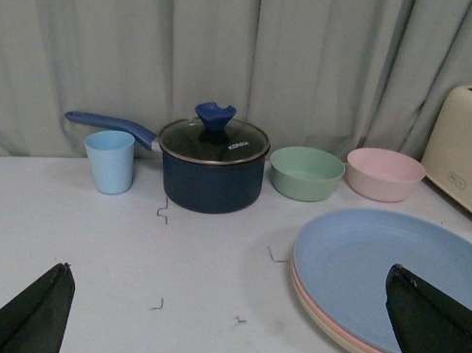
1. Is the gap between the fingertips and the blue plate at <348, 248> smaller than 68 centimeters?
A. No
B. Yes
B
